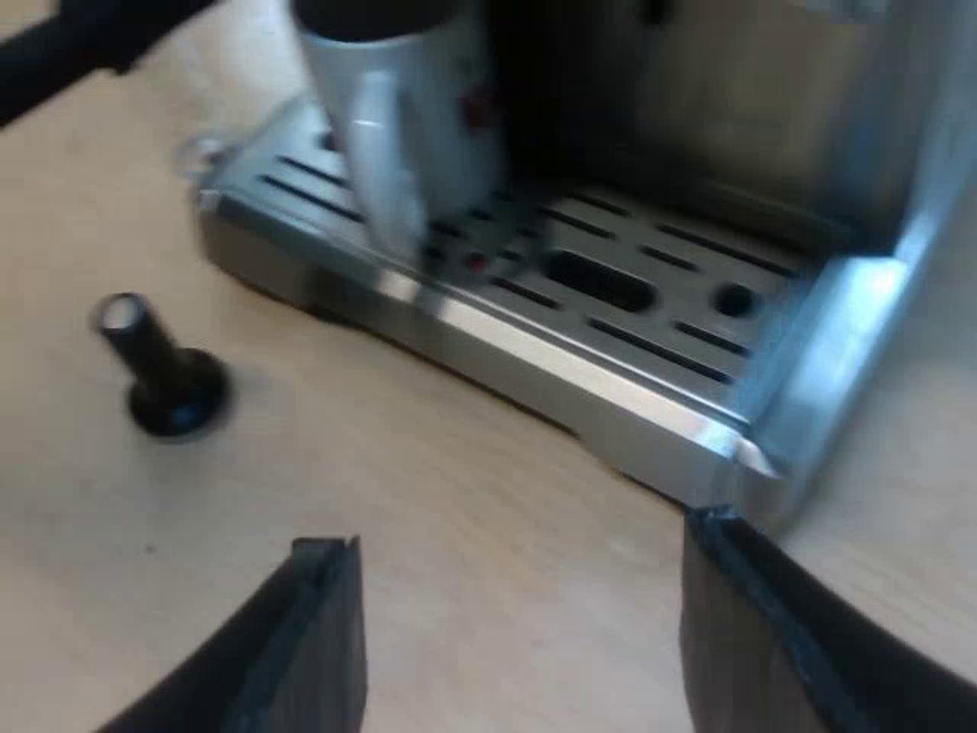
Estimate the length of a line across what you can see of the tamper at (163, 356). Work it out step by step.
True size: about 7.1 cm
Endpoints: (138, 295), (195, 432)
Apparent size = sqrt((195 - 138)^2 + (432 - 295)^2) = 148 px
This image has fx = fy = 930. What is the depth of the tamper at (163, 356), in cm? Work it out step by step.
Distance = focal length * true size / apparent size = 930 * 7.1 / 148 = 44.6 cm
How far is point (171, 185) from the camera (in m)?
0.55
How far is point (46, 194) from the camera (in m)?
0.55
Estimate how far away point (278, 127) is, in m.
0.48
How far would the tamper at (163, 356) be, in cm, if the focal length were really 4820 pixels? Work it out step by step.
Distance = focal length * true size / apparent size = 4820 * 7.1 / 148 = 231.2 cm
